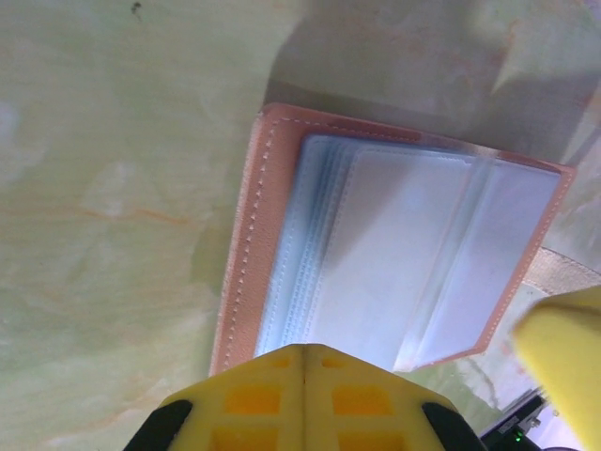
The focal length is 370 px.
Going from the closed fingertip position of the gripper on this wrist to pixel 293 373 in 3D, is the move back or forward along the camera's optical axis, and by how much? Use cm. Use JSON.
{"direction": "back", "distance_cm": 2.1}

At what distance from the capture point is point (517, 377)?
362mm

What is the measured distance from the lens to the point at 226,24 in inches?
2.84

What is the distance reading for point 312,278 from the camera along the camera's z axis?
0.329 feet

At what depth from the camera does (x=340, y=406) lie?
73 millimetres

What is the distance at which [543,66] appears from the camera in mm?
144

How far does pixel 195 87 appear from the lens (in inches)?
2.91

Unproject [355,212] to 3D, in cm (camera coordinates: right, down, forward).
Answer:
(1.4, -0.3, 9.7)

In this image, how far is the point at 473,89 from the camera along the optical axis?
4.92 inches

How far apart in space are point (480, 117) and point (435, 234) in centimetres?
4.9

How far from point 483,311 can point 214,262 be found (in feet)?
0.460

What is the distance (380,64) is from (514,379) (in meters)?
0.374

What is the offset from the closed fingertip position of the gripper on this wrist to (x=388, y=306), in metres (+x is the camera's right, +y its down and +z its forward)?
(0.029, -0.002, 0.031)

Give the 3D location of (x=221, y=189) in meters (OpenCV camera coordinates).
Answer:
(-0.019, -0.008, 0.087)

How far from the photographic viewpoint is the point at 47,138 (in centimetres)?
6.4

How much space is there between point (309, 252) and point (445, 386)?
0.203 metres

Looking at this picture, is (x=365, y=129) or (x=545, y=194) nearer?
(x=365, y=129)

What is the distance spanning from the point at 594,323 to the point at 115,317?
0.117 meters

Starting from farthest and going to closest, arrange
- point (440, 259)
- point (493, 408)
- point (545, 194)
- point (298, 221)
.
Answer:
point (493, 408)
point (545, 194)
point (440, 259)
point (298, 221)

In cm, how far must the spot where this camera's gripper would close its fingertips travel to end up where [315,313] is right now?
1.2

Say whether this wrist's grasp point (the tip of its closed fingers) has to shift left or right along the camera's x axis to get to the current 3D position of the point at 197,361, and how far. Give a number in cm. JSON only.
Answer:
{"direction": "left", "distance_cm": 3.1}

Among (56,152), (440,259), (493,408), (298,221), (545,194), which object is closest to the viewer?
(56,152)

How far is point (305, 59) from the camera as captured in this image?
0.278 feet

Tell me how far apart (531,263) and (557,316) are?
105mm

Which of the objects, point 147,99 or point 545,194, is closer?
point 147,99

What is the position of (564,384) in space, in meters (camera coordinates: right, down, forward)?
(0.066, 0.040, 0.091)

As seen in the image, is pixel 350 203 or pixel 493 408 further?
pixel 493 408
